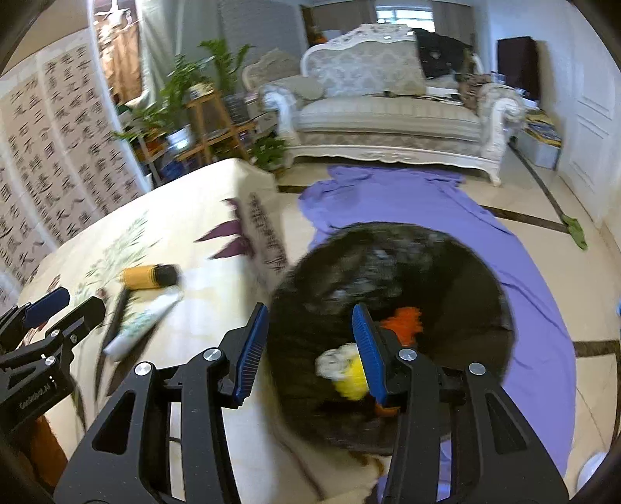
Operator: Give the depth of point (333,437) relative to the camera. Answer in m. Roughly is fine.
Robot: Approx. 0.15 m.
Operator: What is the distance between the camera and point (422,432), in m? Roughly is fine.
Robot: Approx. 0.04 m.
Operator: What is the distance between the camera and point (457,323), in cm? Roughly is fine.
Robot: Approx. 26 cm.
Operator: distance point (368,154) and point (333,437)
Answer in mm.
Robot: Approx. 1633 mm.
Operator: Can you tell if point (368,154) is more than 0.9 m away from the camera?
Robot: Yes.
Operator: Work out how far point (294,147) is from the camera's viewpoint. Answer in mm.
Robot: Approx. 1677 mm.
